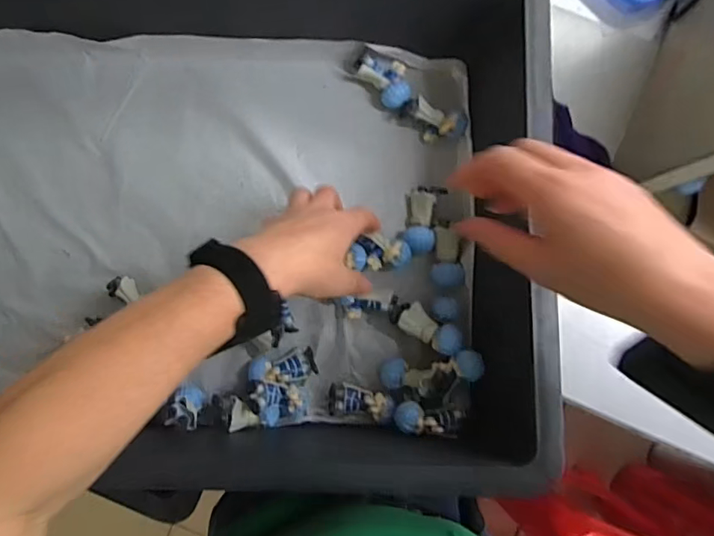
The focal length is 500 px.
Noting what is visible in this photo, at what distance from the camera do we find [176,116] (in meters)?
0.451

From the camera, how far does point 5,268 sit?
411 mm

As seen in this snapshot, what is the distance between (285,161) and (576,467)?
113.1cm

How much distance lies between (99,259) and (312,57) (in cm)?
28.9

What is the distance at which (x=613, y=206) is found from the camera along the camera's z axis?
285 mm

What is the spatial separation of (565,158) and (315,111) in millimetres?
256

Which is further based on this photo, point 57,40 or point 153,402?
point 57,40

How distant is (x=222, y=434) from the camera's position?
400 mm

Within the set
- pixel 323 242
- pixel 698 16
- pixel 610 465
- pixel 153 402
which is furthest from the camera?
pixel 610 465

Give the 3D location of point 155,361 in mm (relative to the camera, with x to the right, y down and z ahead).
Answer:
(-106, 49, 244)

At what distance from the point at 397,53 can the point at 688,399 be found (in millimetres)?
371

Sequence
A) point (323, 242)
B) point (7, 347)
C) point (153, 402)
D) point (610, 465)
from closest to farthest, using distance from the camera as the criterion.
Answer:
point (153, 402), point (323, 242), point (7, 347), point (610, 465)

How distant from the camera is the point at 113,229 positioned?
1.412ft

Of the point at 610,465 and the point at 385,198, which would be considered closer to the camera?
the point at 385,198

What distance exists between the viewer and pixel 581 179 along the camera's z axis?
0.970 feet

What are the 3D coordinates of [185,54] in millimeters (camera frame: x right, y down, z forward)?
(-170, -209, 465)

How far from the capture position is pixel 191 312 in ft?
0.862

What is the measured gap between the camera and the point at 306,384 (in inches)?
18.13

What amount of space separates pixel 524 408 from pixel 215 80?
0.393 m

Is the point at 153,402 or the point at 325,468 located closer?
the point at 153,402

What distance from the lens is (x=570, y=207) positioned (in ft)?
0.940

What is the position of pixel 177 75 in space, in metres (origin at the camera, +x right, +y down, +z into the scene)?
(-0.175, -0.187, 0.459)

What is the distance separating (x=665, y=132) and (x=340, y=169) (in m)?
0.291
